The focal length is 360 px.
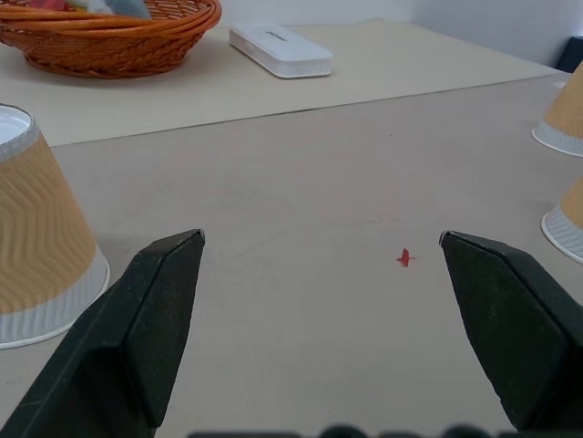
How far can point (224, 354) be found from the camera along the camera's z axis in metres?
0.17

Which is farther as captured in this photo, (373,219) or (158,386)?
(373,219)

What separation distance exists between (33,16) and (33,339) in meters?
0.33

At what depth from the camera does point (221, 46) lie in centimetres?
56.4

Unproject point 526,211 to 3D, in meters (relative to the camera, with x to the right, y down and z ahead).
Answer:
(0.183, -0.006, 0.280)

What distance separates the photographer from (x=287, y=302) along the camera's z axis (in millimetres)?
192

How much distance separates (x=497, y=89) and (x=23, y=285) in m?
0.59

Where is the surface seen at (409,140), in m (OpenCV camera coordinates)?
(0.116, -0.077, 0.358)

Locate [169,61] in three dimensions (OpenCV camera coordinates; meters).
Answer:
(-0.148, -0.192, 0.438)

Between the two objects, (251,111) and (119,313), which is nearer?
(119,313)

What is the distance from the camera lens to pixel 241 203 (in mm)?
256

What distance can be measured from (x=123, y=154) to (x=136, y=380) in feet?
0.88

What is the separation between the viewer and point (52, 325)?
16.9 cm

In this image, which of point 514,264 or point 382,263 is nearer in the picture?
point 514,264

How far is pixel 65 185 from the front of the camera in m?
0.17

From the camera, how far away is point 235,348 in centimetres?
16.8

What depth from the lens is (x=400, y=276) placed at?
213 mm

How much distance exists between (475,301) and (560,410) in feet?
0.09

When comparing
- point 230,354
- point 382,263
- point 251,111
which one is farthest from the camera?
point 251,111

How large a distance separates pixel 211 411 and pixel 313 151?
0.23m

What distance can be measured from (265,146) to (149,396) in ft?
0.91

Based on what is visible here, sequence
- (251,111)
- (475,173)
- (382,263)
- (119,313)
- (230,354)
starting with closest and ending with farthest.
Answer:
(119,313), (230,354), (382,263), (475,173), (251,111)

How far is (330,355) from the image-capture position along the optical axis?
170mm
